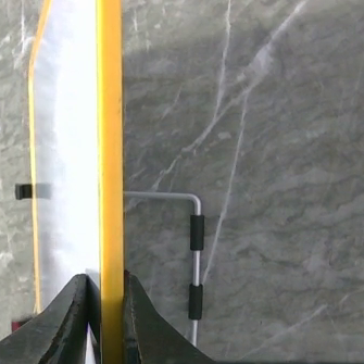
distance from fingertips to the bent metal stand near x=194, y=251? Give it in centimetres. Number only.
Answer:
18.5
